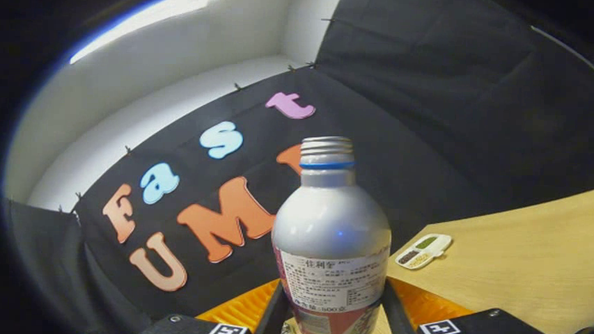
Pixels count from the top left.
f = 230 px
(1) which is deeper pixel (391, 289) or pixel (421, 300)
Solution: Pixel (391, 289)
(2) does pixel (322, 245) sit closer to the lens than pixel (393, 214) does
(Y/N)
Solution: Y
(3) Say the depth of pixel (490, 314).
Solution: Approx. 4.5 cm
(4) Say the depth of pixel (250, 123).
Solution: Approx. 88.8 cm
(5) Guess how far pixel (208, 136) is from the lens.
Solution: Approx. 87.5 cm
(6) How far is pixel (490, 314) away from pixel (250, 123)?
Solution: Approx. 92.2 cm
